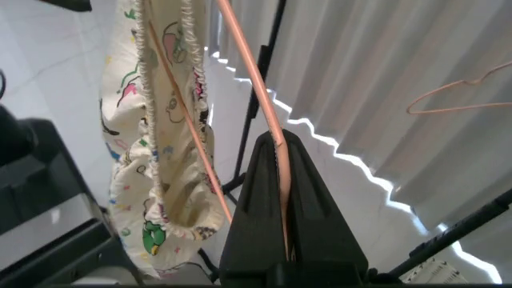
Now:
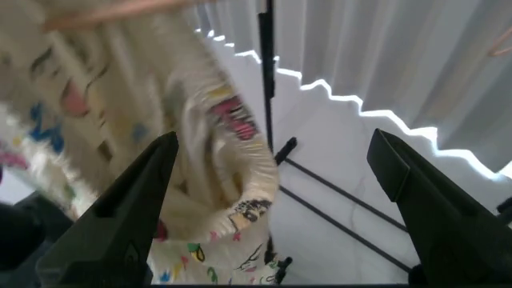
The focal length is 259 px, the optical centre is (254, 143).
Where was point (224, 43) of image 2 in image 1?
[225, 66]
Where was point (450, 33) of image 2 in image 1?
[415, 101]
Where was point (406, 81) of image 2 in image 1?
[376, 134]
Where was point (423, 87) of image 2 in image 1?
[389, 143]
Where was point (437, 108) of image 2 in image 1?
[397, 164]
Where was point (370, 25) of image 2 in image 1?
[354, 80]
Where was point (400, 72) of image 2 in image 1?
[372, 125]
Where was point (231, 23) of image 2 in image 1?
[238, 50]
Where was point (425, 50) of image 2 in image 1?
[394, 111]
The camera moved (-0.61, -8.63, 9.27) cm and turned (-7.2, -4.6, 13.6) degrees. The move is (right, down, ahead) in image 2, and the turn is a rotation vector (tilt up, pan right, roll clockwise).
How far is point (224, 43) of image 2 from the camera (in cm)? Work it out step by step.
Same point in image 1: (225, 66)
Lens distortion: small
With the camera's turn undone = (225, 66) rotated by (7.2, 4.6, -13.6) degrees = (223, 37)
Parallax in y = 37 - 43 = -6 px, too small to triangulate
Depth ≈ 185.9 cm
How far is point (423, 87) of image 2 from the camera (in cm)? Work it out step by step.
Same point in image 1: (389, 143)
Lens distortion: small
With the camera's turn undone = (389, 143) rotated by (7.2, 4.6, -13.6) degrees = (411, 73)
Parallax in y = 73 - 87 = -14 px
Pixels from centre = 73 - 143 = -70 px
Depth = (focal length × move down - pixels from centre × move ahead) / parallax = (259 × (-8.63) - (-70) × 9.27) / (-14) = (-2235.17 - (-648.9)) / (-14) = -1586.27 / (-14) = 113.3 cm
